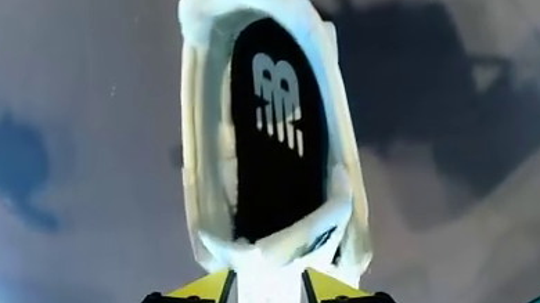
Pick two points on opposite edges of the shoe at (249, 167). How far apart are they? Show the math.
Actual size ~ 8.0 cm
Opposite edges: (183, 175), (358, 156)
Size in pixels = sqrt((358 - 183)**2 + (175 - 156)**2) = 176 px
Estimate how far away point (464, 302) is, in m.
0.238
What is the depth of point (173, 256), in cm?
24.7
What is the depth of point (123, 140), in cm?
22.5
